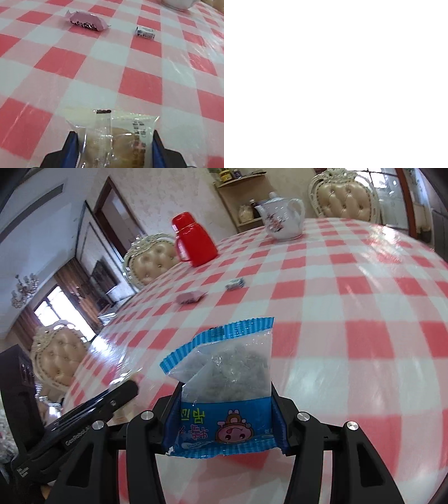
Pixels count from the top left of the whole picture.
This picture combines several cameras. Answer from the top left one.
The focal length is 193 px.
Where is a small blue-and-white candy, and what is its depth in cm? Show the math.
Position in the image: (146, 32)
Edges: (135, 30), (155, 35)
Size in pixels = sqrt((155 - 135)**2 + (35 - 30)**2) = 21 px
Actual size ~ 3.8 cm
Distance = focal length * actual size / size in pixels = 193 * 3.8 / 21 = 34.9 cm
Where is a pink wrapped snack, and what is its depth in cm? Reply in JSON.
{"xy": [87, 23], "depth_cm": 32.6}
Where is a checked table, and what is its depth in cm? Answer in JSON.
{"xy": [21, 58], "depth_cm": 23.5}
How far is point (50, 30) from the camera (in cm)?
30.6
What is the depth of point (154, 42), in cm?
34.8
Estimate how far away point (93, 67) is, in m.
0.252
